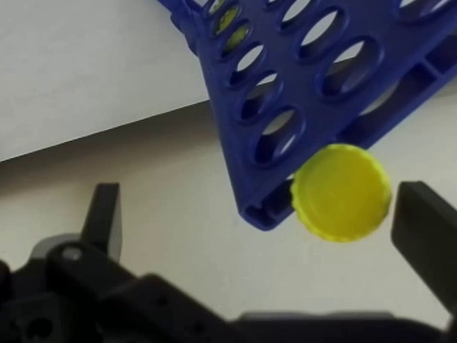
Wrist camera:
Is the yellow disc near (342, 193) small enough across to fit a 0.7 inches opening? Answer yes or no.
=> no
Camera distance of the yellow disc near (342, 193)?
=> around 6 inches
